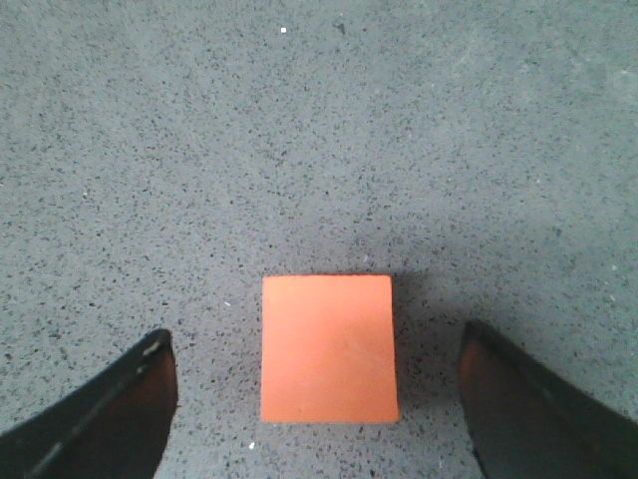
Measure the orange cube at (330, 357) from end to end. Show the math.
Actual size ≈ 6.2 cm
Edge pixels: (330, 275), (330, 421)
Apparent size = 421 - 275 = 146 px
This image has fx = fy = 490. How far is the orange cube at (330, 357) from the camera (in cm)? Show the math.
Depth = focal length * actual size / apparent size = 490 * 6.2 / 146 = 20.8 cm
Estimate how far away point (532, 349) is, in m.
0.276
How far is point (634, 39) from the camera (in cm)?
35.6
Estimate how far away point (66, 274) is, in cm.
28.9
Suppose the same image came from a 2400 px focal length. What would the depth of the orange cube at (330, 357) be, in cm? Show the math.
Depth = focal length * actual size / apparent size = 2400 * 6.2 / 146 = 101.9 cm
